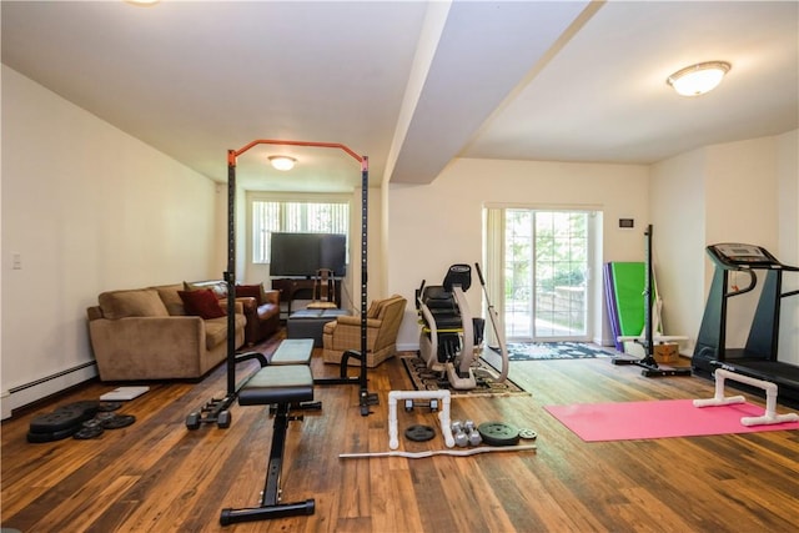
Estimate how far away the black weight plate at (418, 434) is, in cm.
253.5
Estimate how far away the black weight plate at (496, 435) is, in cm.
251.6
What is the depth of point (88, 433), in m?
2.527
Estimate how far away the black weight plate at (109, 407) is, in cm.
302.3
